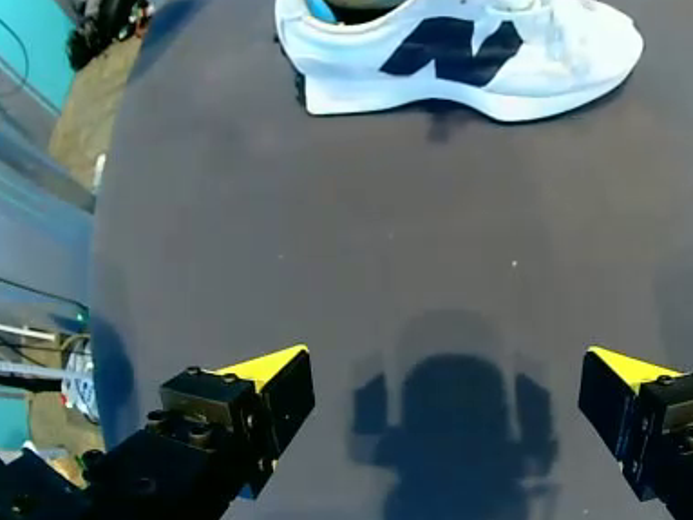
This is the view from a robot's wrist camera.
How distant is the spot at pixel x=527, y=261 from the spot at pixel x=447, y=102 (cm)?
14.1 cm
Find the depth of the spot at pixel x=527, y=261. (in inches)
9.2 in
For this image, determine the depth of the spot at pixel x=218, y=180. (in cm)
31.5 cm
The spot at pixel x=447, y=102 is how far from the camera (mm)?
274 mm
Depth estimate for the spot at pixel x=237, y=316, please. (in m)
0.282 m
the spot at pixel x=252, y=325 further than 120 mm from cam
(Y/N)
Y
